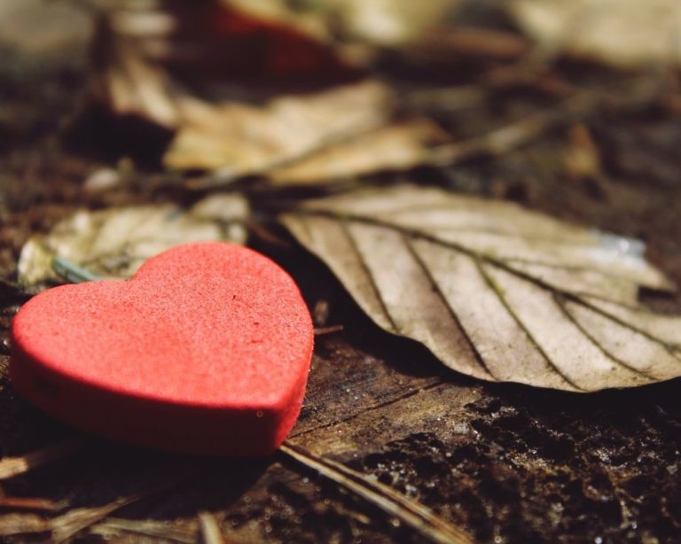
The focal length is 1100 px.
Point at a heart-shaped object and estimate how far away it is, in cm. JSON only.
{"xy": [172, 352], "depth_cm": 13.3}
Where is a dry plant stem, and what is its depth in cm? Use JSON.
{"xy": [536, 126], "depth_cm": 21.5}
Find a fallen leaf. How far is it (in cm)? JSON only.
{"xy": [129, 237], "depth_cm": 16.2}
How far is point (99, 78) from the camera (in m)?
0.190
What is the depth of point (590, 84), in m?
0.241
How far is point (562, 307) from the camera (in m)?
0.154
